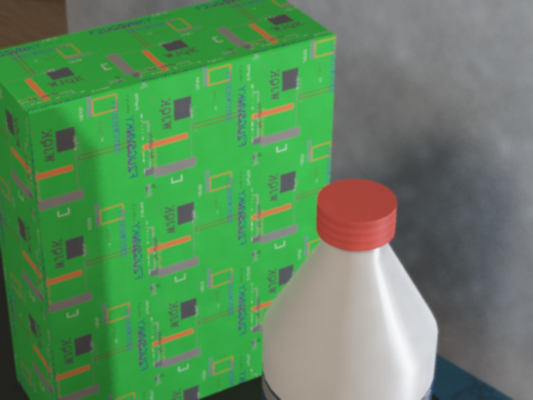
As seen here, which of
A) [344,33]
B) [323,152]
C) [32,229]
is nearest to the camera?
[32,229]

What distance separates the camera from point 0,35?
11.800ft

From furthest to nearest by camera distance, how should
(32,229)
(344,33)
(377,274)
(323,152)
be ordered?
1. (344,33)
2. (323,152)
3. (32,229)
4. (377,274)

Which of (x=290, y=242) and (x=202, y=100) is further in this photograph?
(x=290, y=242)

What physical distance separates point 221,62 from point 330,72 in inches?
2.46

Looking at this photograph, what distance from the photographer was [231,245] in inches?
25.57

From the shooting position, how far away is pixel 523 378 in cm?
132.8

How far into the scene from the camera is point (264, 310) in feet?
2.243

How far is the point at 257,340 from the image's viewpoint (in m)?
0.692

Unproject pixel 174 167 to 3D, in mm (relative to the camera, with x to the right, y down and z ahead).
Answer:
(-43, -15, 607)

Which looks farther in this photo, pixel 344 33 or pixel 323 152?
pixel 344 33

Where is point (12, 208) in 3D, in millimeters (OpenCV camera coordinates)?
(-120, 4, 616)

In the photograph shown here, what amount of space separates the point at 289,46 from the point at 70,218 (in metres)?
0.129

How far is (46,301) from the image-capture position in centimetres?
60.9

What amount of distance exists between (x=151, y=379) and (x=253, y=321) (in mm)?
61

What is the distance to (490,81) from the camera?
120.8cm

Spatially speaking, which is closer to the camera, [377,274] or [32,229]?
[377,274]

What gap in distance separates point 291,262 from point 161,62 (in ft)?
0.461

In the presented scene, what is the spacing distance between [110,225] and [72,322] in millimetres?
53

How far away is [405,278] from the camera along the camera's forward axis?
0.507 m

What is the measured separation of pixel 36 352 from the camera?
0.652m

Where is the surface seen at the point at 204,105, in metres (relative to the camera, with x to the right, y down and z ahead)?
(-0.028, -0.043, 0.599)

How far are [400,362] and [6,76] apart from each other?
0.719 ft
